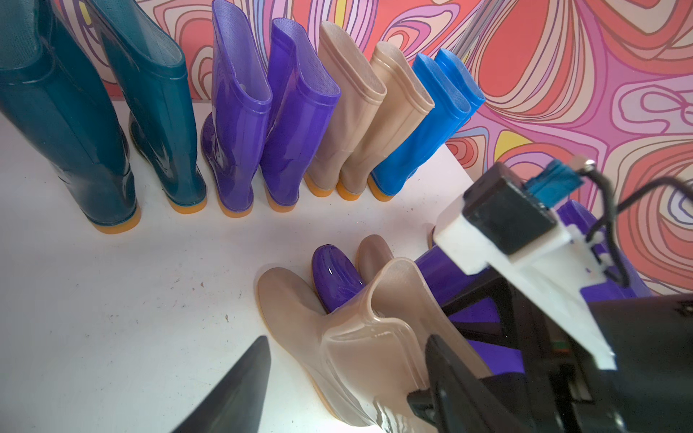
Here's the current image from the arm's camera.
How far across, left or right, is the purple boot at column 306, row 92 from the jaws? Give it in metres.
left by 0.047 metres
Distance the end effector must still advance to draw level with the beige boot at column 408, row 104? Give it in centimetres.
35.6 centimetres
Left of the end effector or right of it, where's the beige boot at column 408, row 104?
right
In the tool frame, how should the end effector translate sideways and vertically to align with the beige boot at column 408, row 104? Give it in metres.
right by 0.097 metres / up by 0.058 metres
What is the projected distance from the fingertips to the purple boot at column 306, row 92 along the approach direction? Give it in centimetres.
24.8 centimetres
